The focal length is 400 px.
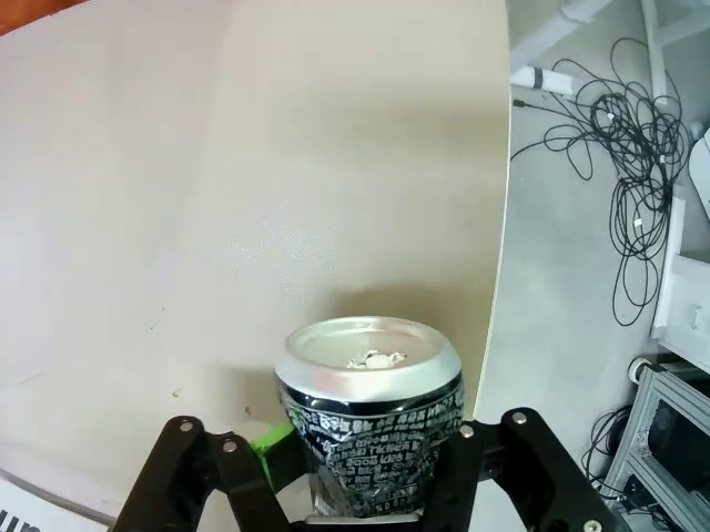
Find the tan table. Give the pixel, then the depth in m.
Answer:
(221, 166), 0.142 m

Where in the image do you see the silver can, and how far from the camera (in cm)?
(371, 416), 9.2 cm

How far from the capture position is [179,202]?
0.14m

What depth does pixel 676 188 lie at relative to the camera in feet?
3.11

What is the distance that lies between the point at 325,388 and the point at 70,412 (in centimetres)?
17.1

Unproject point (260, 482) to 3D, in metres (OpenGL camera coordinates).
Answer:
(-0.023, -0.050, -0.084)

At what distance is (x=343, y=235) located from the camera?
0.15m

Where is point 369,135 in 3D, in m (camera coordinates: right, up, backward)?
(0.005, 0.050, -0.140)

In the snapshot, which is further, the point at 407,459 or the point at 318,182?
the point at 318,182

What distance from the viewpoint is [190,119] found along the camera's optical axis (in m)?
0.14

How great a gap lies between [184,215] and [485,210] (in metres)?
0.12

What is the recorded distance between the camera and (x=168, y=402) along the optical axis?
16.3cm

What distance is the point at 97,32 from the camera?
0.427 ft

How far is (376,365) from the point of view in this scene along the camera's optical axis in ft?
0.33

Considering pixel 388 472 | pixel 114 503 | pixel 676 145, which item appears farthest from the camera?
pixel 676 145

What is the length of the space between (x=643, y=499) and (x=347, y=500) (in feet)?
4.76

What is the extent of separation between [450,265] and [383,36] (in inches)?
3.60

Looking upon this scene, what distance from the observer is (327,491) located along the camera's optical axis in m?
0.10

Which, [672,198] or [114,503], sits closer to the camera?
[114,503]
